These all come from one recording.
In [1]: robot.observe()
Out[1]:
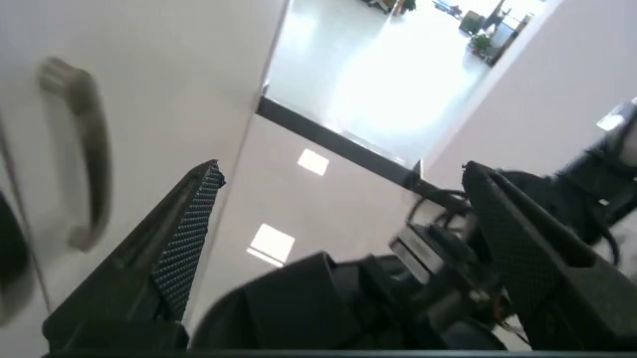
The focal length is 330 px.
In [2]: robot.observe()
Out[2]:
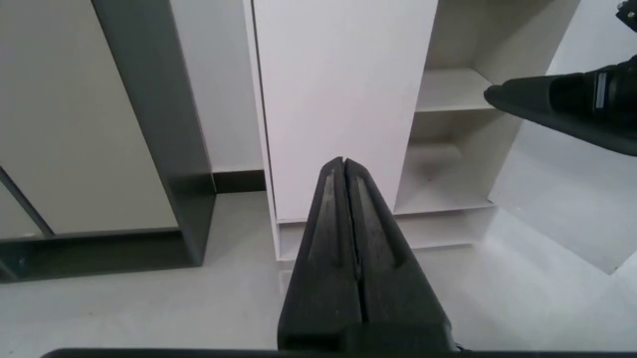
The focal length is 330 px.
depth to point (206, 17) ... 62.9 centimeters.
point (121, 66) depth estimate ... 43.2 centimeters.
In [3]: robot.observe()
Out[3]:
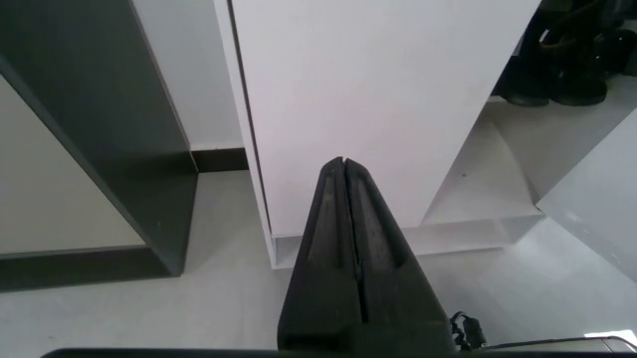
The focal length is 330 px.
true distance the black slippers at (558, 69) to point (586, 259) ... 44.5 centimeters.
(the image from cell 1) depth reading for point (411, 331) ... 25.4 centimeters.
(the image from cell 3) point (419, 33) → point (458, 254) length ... 50.9 centimeters.
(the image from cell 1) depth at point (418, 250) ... 22.7 centimeters.
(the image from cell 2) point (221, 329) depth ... 60.9 centimeters.
